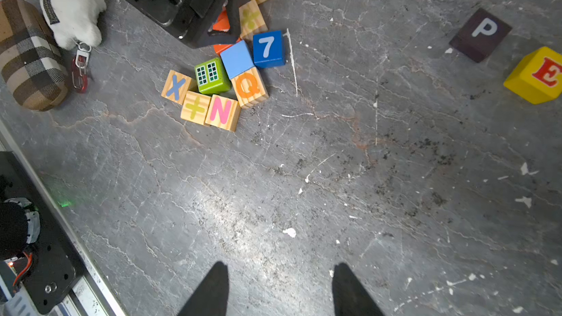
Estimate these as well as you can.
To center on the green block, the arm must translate left.
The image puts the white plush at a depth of 267mm.
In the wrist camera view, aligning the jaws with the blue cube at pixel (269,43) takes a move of 17mm left and 67mm up.
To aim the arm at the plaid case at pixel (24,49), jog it 314mm left and 57mm up.
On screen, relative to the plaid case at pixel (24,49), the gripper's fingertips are lower.
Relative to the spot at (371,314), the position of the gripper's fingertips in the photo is higher.
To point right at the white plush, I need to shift 241mm left and 103mm up.
